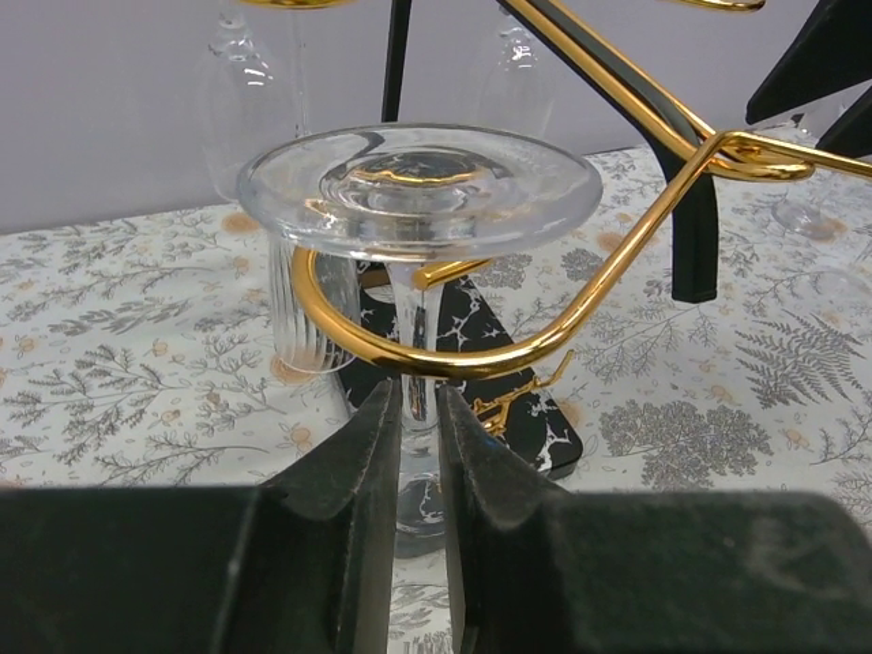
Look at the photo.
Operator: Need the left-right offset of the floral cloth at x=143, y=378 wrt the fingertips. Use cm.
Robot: Roughly 20.8 centimeters left.
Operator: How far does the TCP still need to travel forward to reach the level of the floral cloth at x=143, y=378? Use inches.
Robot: 5.6 inches.
